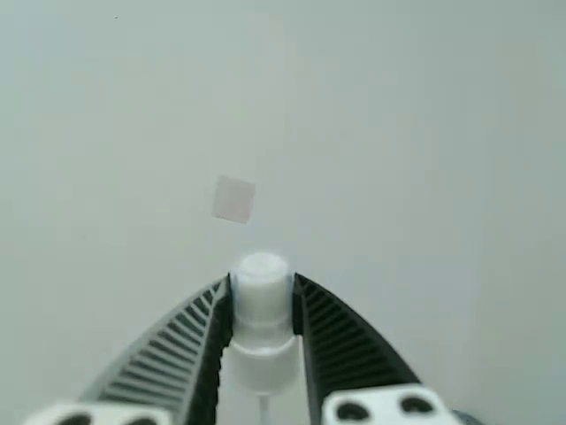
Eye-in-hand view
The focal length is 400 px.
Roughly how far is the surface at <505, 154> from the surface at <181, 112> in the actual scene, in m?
~0.537 metres
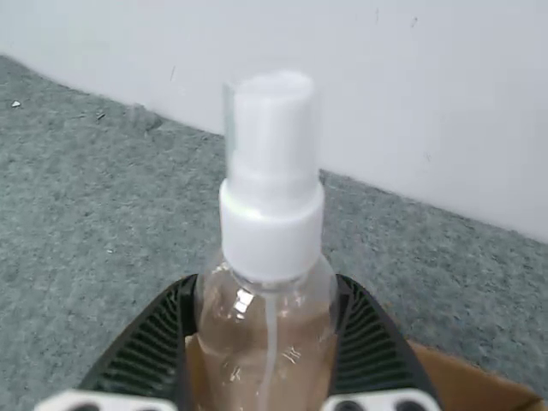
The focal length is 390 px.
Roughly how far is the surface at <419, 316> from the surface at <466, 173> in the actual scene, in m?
~0.105 metres
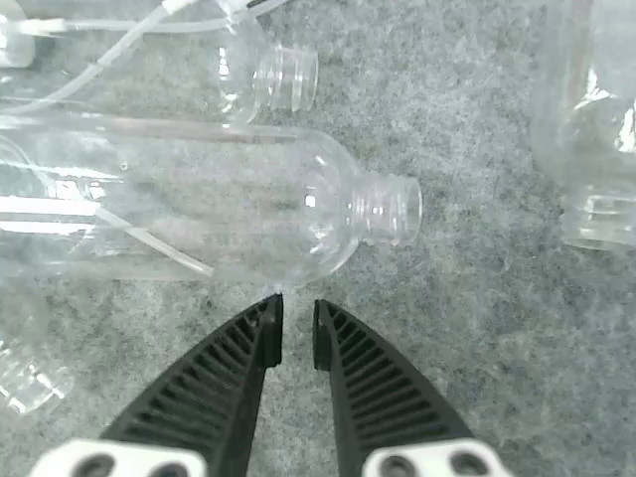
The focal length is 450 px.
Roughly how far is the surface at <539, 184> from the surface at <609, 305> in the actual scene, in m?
~0.043 metres
